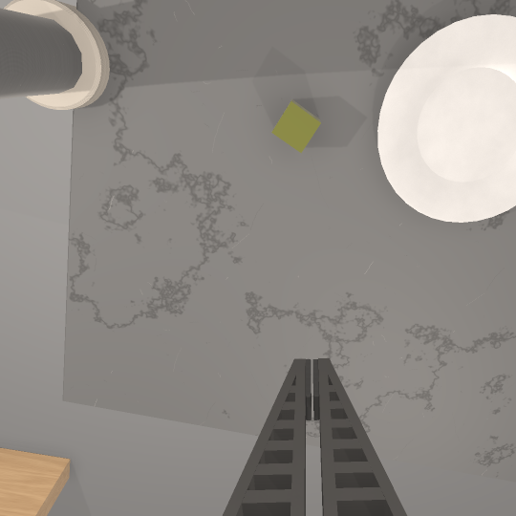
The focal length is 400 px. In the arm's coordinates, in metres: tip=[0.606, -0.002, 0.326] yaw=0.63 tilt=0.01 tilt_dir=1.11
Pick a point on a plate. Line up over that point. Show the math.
Plate: at (477, 118)
Going straight down, the gripper lands at: (306, 187)
Offset right in the image ≈ 0.171 m
Offset up in the image ≈ 0.068 m
Image right, in the arm's axes = (cos(yaw), sin(yaw)) = (cos(0.63), sin(0.63)) = (0.808, 0.589)
Image up, in the arm's axes = (-sin(yaw), cos(yaw)) = (-0.589, 0.808)
Move = offset right × image right + offset up × image up = 0.171 × (0.808, 0.589) + 0.068 × (-0.589, 0.808) = (0.098, 0.156) m
New position = tip + move = (0.606, -0.002) + (0.098, 0.156) = (0.704, 0.154) m
Distance to move = √(0.098² + 0.156²) = 0.184 m
Lined up before moving (within 0.02 m)? 0.184 ≥ 0.02, so no
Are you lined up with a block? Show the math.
Block: at (296, 126)
Going straight down, the gripper lands at: (306, 187)
Offset right in the image ≈ -0.009 m
Offset up in the image ≈ 0.066 m
Image right, in the arm's axes = (cos(yaw), sin(yaw)) = (cos(0.63), sin(0.63)) = (0.808, 0.589)
Image up, in the arm's axes = (-sin(yaw), cos(yaw)) = (-0.589, 0.808)
Move = offset right × image right + offset up × image up = -0.009 × (0.808, 0.589) + 0.066 × (-0.589, 0.808) = (-0.046, 0.048) m
New position = tip + move = (0.606, -0.002) + (-0.046, 0.048) = (0.560, 0.046) m
Distance to move = √((-0.046)² + 0.048²) = 0.066 m
Lined up (within 0.02 m)? 0.066 ≥ 0.02, so no
